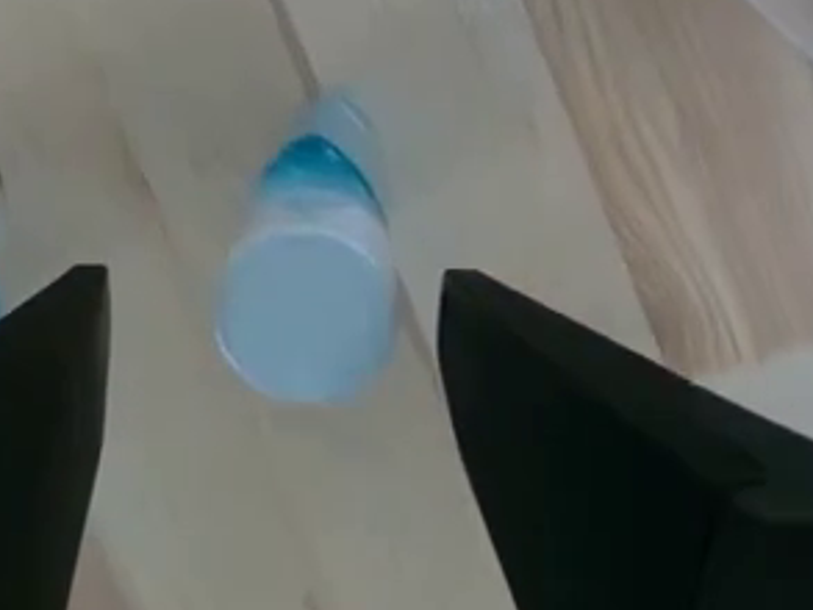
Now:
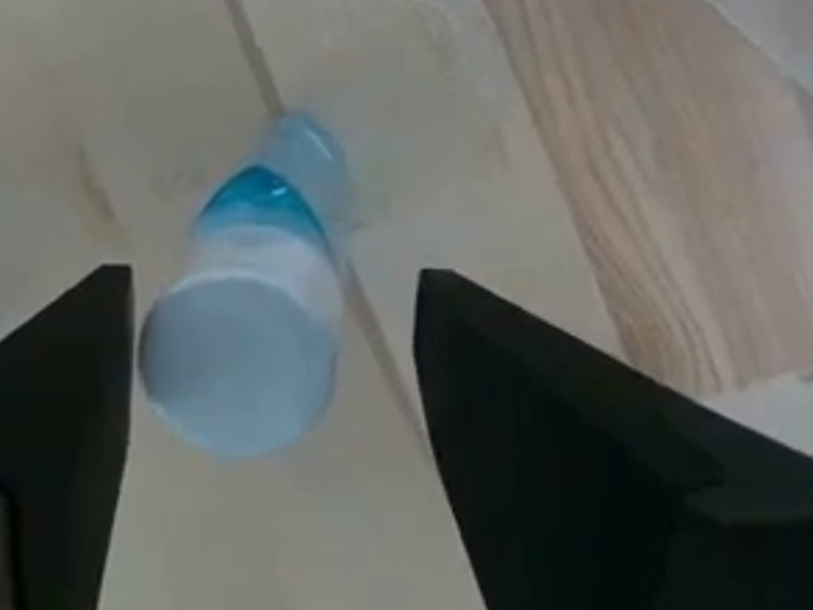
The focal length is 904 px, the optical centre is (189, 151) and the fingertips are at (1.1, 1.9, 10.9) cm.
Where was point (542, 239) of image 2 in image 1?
[571, 220]
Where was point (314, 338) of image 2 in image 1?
[374, 290]
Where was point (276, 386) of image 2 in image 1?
[336, 334]
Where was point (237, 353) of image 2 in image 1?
[299, 303]
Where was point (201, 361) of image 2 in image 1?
[265, 311]
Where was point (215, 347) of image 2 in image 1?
[278, 298]
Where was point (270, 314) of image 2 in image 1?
[332, 265]
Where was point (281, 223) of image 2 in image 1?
[335, 186]
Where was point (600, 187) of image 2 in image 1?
[626, 165]
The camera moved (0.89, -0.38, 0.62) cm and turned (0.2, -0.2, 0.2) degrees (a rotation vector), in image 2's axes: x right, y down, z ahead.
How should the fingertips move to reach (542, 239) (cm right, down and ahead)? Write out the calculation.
Match in image 1: (571, 220)
Lens distortion: small
With the camera's turn undone = (571, 220) rotated by (-0.2, 0.2, -0.2) degrees = (575, 222)
Shift in x = 575 - 542 = 33 px
Pixels from centre = 575 - 189 = 386 px
Depth = (focal length * move right - pixels from centre * move ahead) / shift = (904 * 0.89 - 386 * 0.62) / 33 = (804.56 - 239.32) / 33 = 565.24 / 33 = 17.1 cm
Right of the camera = (x - centre x) * depth / focal length = (542 - 189) * 17.1 / 904 = 6.7 cm
Down from the camera = (y - centre y) * depth / focal length = (239 - 151) * 17.1 / 904 = 1.7 cm
Offset = (right, down, depth) - fingertips = (6.7, 1.7, 17.1) - (1.1, 1.9, 10.9) = (5.6, -0.2, 6.2) cm
Would closing now pinch that exact spot? no
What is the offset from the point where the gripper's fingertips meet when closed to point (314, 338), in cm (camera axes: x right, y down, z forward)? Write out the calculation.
Match in image 1: (374, 290)
Lens distortion: small
With the camera's turn undone = (374, 290) rotated by (-0.2, 0.2, -0.2) degrees = (378, 293)
Shift in x = 378 - 314 = 64 px
Pixels from centre = 378 - 189 = 189 px
Depth = (focal length * move right - pixels from centre * move ahead) / shift = (904 * 0.89 - 189 * 0.62) / 64 = (804.56 - 117.18) / 64 = 687.38 / 64 = 10.7 cm
Right of the camera = (x - centre x) * depth / focal length = (314 - 189) * 10.7 / 904 = 1.5 cm
Down from the camera = (y - centre y) * depth / focal length = (338 - 151) * 10.7 / 904 = 2.2 cm
Offset = (right, down, depth) - fingertips = (1.5, 2.2, 10.7) - (1.1, 1.9, 10.9) = (0.4, 0.3, -0.2) cm
Would closing now pinch that exact spot? yes
